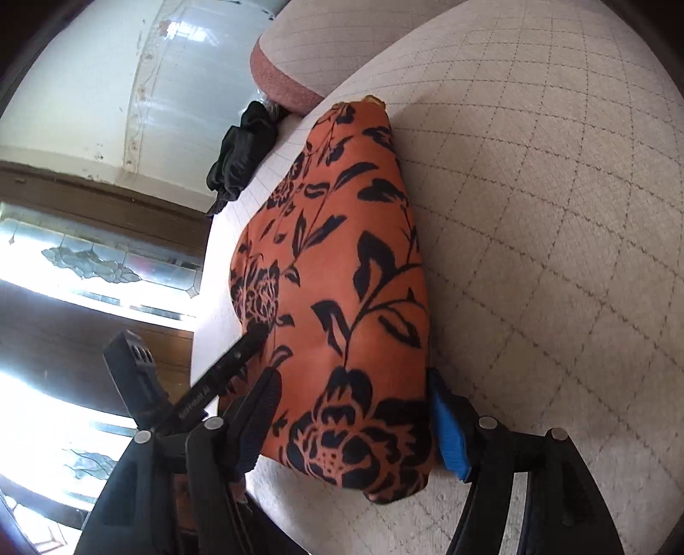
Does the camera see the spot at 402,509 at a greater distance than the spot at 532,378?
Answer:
yes
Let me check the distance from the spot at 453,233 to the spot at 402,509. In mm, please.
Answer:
About 168 millimeters, straight-line.
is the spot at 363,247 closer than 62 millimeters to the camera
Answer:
no
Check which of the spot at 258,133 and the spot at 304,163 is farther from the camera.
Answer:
The spot at 258,133 is more distant.
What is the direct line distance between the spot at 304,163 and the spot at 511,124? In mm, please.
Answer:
I get 170 millimeters.
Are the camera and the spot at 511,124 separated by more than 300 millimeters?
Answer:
no
